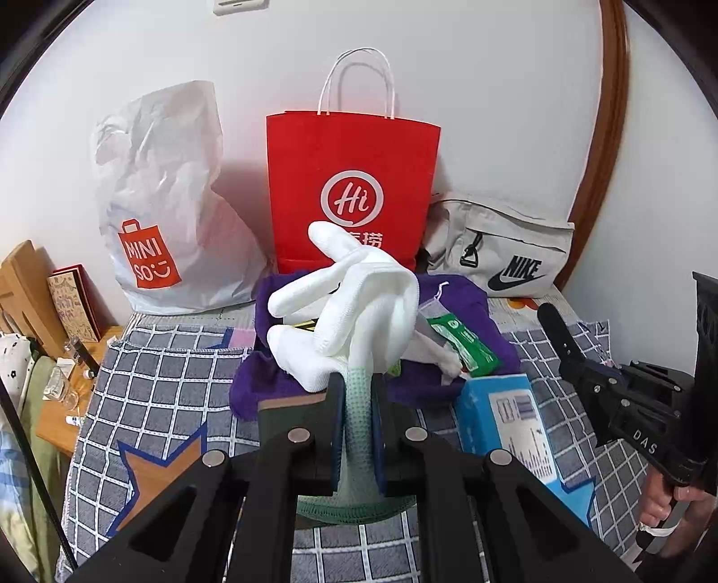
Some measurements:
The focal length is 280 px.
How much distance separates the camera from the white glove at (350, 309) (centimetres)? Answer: Around 11.2 cm
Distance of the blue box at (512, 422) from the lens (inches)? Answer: Around 9.3 in
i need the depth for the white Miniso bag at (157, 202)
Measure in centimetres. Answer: Around 23.2 cm
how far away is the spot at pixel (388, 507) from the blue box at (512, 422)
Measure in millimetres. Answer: Around 216 mm
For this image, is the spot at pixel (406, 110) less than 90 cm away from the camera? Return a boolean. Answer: True
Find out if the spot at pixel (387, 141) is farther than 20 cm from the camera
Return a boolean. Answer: True
